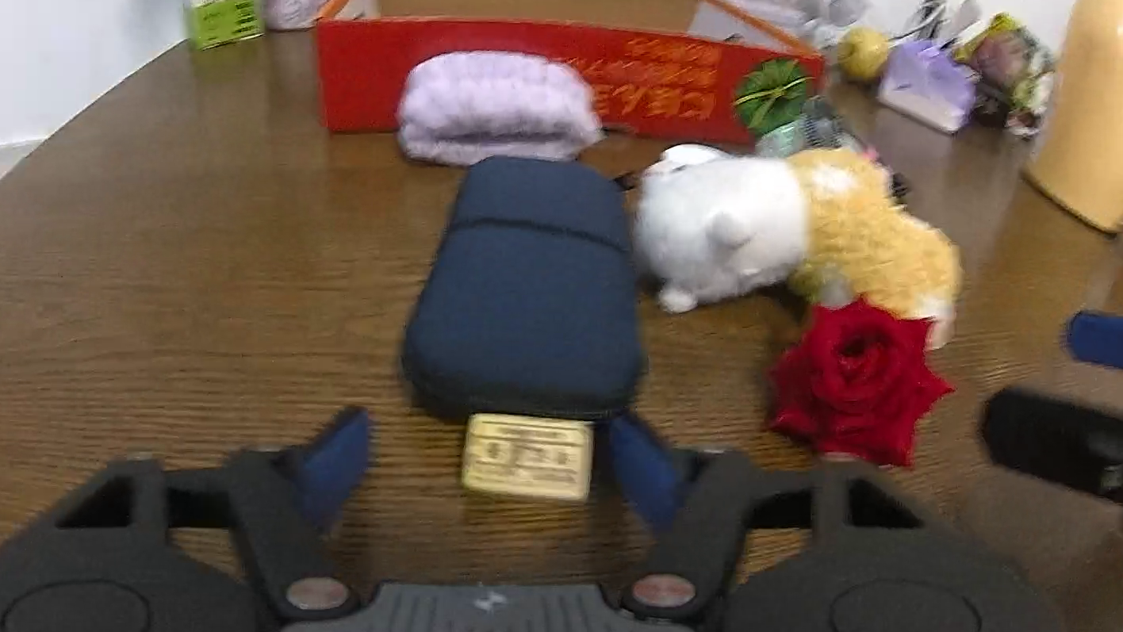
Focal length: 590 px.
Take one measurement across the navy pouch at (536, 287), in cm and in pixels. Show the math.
True size ≈ 6.9 cm
Edge pixels: (426, 284), (636, 291)
Apparent size = sqrt((636 - 426)^2 + (291 - 284)^2) = 210 px
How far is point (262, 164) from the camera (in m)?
0.310
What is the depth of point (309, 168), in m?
0.308
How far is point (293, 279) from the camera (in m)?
0.227
